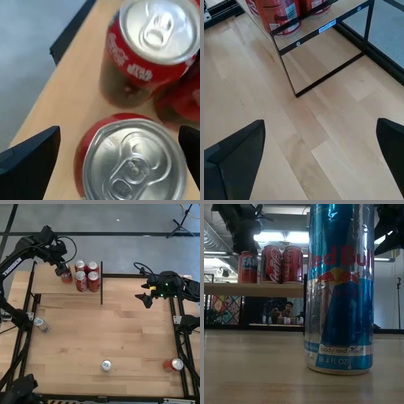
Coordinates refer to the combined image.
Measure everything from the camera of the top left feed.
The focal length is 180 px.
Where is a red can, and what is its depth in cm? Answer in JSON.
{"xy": [130, 161], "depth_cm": 8.8}
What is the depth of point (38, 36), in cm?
130.9
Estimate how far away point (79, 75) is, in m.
0.226
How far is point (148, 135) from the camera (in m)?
0.092
